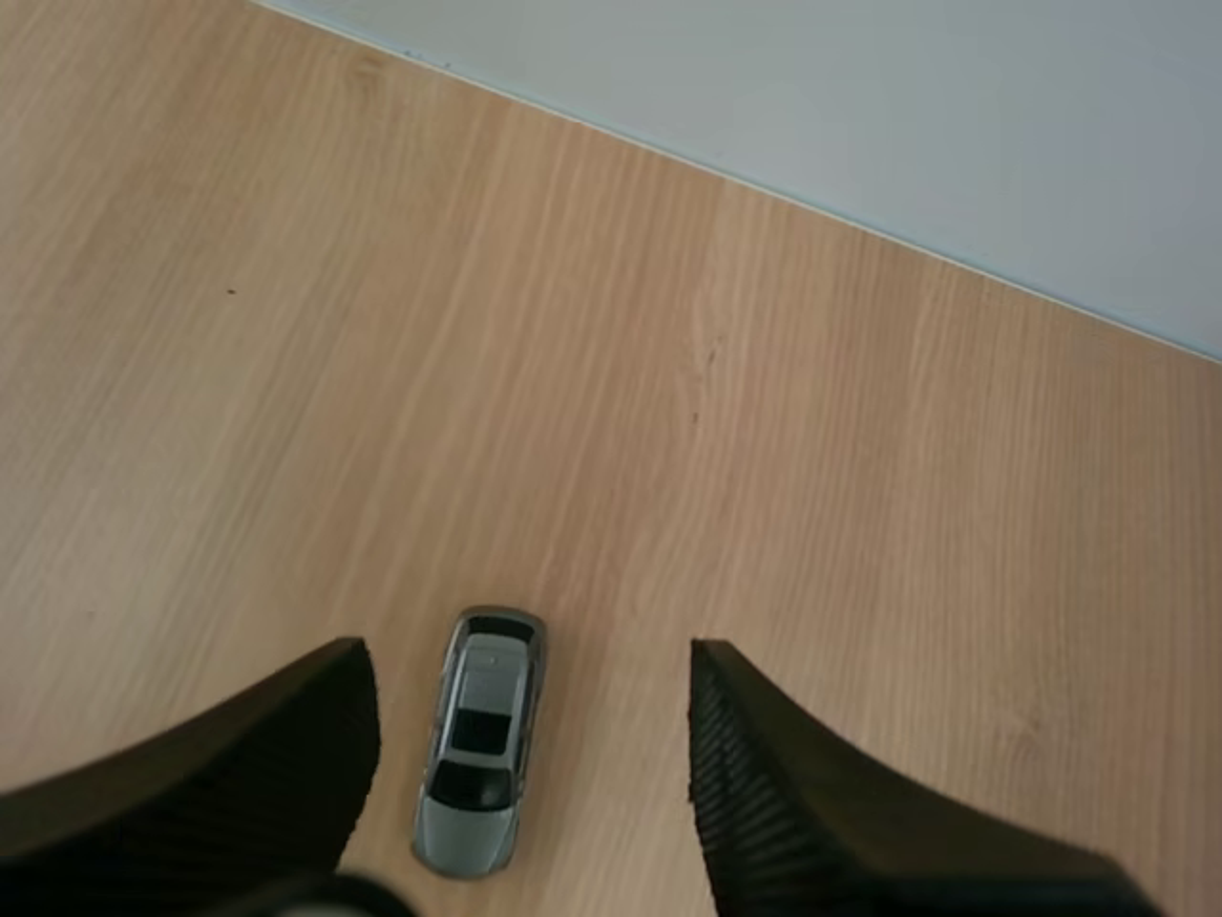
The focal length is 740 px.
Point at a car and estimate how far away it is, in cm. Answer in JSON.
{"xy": [468, 807], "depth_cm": 18.2}
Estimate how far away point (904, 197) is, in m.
0.26
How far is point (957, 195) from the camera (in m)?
0.25
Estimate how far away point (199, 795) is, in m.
0.08
